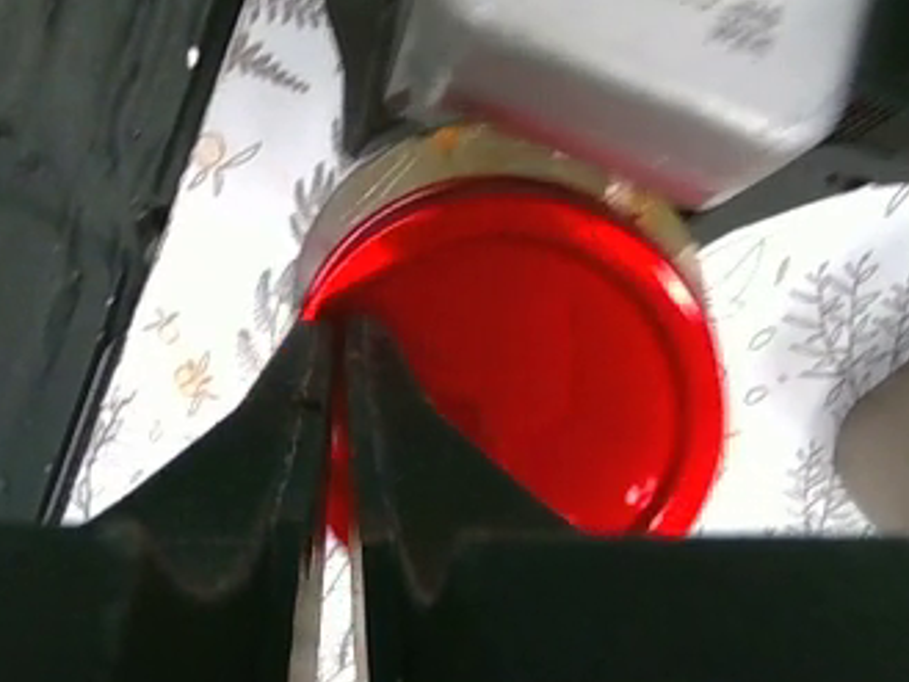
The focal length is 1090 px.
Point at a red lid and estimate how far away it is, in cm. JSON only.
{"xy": [548, 329], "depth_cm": 14.8}
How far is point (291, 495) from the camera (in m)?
0.09
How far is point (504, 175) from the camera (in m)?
0.15
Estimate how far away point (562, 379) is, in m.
0.15
